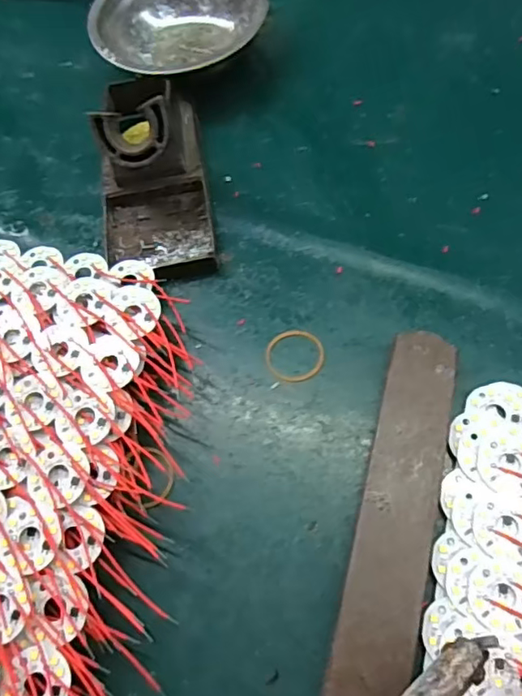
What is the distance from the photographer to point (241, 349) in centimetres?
32.6

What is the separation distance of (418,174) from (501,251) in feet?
0.247

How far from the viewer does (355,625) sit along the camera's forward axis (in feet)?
0.816

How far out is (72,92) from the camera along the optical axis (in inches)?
16.98

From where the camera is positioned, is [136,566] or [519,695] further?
[136,566]

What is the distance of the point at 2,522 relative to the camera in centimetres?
26.8

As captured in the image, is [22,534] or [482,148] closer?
[22,534]

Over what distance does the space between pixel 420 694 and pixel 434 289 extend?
217 millimetres

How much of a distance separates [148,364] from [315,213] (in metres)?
0.149

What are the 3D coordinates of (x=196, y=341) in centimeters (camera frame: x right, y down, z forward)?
(-3.8, -0.4, 32.8)

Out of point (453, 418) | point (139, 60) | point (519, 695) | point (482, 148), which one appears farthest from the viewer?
point (139, 60)

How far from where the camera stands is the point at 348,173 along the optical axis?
371 mm

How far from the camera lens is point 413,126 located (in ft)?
1.235

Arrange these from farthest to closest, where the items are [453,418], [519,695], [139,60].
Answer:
[139,60] > [453,418] > [519,695]

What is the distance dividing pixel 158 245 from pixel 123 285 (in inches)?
1.77

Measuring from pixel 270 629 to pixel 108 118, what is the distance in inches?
11.36

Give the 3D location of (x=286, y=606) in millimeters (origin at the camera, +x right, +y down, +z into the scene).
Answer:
(12, 124, 267)

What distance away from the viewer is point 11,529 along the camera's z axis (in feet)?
0.872

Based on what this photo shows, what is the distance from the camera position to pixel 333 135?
382mm

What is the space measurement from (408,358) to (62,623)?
213mm

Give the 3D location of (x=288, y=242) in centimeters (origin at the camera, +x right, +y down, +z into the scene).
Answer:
(1.8, -6.7, 35.5)

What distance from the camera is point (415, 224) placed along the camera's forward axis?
35.0 cm

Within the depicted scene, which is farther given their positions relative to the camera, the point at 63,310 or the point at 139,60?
the point at 139,60
